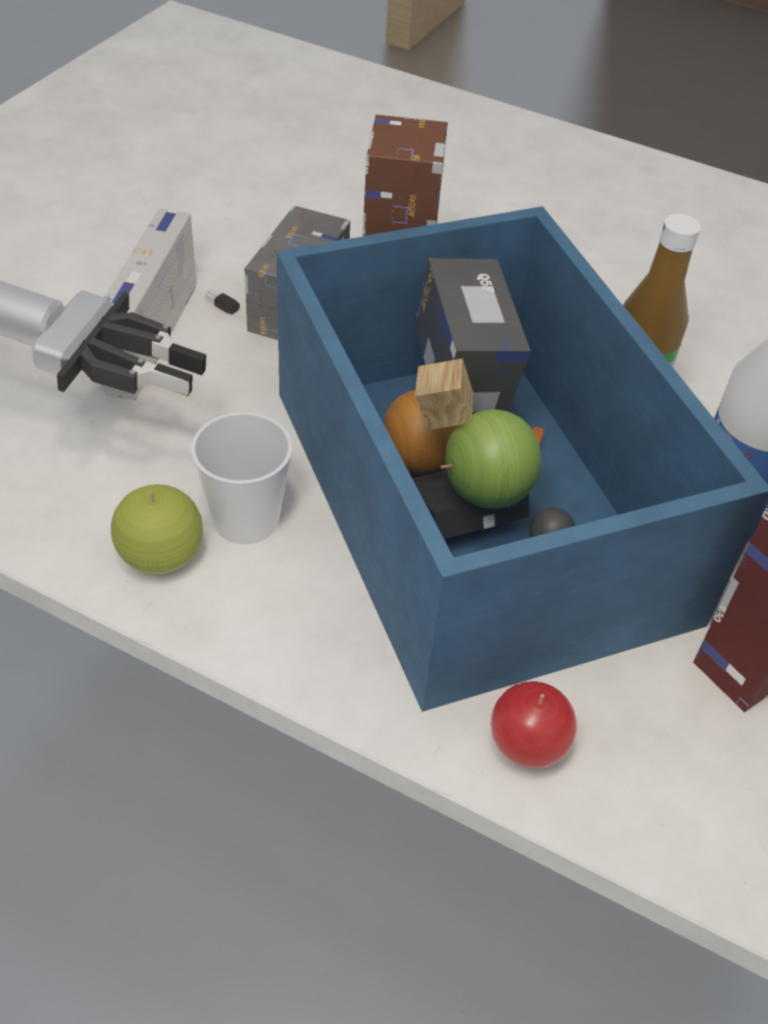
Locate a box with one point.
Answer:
(473,327)

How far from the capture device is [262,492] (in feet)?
2.934

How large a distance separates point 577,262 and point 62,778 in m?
0.971

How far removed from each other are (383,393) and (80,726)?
731mm

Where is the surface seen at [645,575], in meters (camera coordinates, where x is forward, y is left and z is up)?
(0.819, -0.196, -0.048)

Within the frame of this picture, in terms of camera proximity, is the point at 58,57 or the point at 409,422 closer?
the point at 409,422

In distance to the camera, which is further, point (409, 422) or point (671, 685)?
point (409, 422)

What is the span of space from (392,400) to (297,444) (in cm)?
11.1

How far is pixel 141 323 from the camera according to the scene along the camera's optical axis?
929 millimetres

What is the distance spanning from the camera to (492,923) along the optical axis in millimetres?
1367

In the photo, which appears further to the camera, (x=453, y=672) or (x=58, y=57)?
(x=58, y=57)

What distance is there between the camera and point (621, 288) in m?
1.230

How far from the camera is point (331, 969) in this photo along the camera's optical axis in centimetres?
131.9

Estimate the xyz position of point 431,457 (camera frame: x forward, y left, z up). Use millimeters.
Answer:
(969, -42, 48)

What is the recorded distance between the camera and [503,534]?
97.3 centimetres

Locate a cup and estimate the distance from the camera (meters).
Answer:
(243, 459), 0.959 meters

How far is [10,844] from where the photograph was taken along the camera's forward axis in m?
1.399

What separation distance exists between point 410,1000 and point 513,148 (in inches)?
42.05

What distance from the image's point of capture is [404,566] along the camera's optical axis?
803 millimetres
